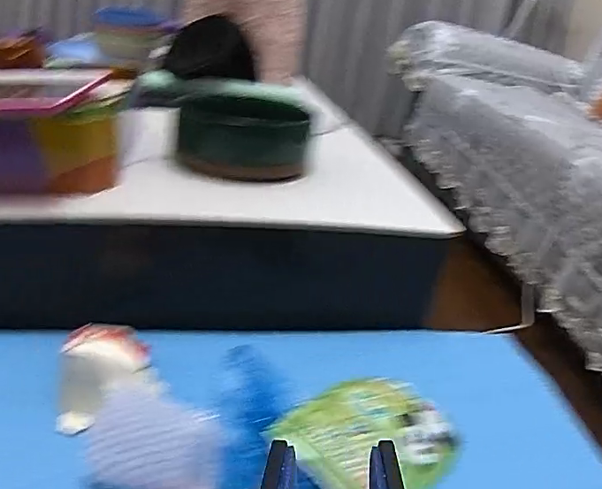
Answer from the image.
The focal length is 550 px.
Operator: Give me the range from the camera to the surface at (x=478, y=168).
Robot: 137.4 centimetres
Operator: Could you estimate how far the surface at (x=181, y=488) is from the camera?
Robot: 25.8 centimetres
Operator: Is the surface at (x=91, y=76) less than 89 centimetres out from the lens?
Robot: Yes
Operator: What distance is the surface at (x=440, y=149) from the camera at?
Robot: 160.1 centimetres
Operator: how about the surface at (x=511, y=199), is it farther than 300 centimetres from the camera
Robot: No
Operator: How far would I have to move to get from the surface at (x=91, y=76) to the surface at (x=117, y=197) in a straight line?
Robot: 13.2 centimetres
